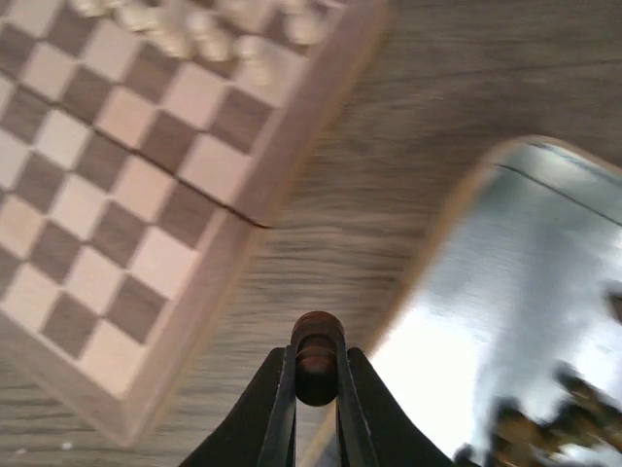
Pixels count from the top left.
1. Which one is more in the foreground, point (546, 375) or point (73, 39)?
It's point (546, 375).
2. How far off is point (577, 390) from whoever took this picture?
Approximately 0.18 metres.
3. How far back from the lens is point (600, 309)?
Maybe 0.19 metres.
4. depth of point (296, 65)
0.20 metres, roughly.
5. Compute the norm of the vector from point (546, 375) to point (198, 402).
My estimate is 0.19 metres.
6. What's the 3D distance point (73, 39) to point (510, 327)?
0.29 metres
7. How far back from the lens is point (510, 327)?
The depth is 0.19 metres.
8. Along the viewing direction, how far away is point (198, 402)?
0.23 metres, roughly.
